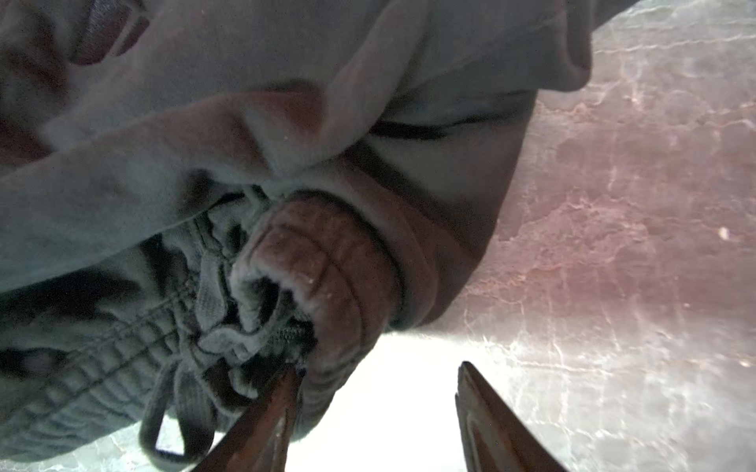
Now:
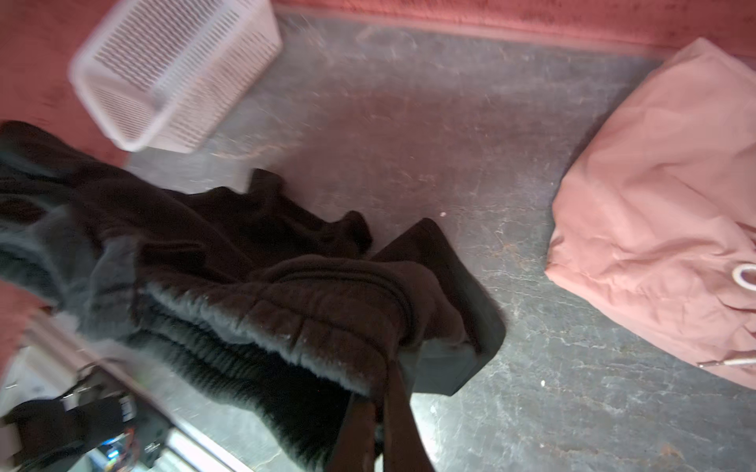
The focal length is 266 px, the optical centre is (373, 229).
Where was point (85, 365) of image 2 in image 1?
out of view
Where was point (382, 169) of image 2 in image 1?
out of view
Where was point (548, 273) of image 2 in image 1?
out of view
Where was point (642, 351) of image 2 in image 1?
out of view
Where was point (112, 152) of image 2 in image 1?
out of view
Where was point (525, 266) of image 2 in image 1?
out of view
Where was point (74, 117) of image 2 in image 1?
out of view
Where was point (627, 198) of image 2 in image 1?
out of view
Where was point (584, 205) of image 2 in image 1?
out of view
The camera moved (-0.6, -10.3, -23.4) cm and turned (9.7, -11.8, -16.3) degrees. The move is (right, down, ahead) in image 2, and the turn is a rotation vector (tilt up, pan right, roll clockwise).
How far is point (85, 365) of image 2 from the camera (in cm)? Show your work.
Same point in image 1: out of view, so can't triangulate
Depth by eye ≈ 47.8 cm
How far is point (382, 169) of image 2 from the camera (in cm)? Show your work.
Same point in image 1: out of view, so can't triangulate
Depth by eye ≈ 42.7 cm
